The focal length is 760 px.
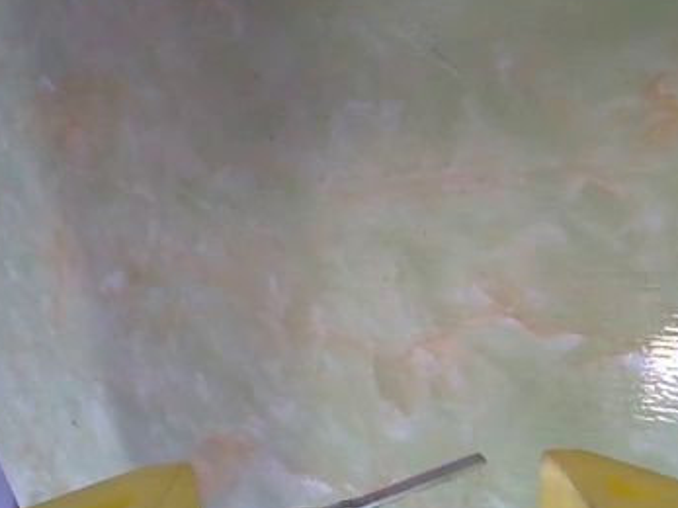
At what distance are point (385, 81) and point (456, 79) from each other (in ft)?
0.068

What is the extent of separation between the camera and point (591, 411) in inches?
7.27

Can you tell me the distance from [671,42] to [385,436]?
152 millimetres

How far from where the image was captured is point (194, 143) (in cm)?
24.9

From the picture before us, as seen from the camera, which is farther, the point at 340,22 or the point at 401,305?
the point at 401,305

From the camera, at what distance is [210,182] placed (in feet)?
0.828

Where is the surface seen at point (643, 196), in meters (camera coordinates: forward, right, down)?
(0.152, 0.062, -0.012)

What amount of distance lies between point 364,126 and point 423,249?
36 mm

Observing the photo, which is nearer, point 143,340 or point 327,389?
point 327,389

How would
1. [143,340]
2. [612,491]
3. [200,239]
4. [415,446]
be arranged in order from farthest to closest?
[143,340]
[200,239]
[415,446]
[612,491]

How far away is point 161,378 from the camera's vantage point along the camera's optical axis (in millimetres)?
338

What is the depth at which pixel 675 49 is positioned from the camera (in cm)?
13.6

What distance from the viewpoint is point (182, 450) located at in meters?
0.354

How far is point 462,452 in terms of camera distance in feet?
0.732

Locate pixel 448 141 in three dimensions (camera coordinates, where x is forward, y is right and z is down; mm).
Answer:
(179, 26, -27)

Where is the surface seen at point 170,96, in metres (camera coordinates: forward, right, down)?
(0.247, -0.055, -0.052)

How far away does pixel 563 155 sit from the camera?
0.525 feet

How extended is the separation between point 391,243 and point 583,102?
0.071 meters

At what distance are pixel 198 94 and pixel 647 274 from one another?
14.5cm

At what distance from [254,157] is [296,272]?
39mm

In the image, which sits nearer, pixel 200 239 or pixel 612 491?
pixel 612 491

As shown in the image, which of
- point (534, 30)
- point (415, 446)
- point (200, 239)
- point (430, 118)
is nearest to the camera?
point (534, 30)

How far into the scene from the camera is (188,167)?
258 mm
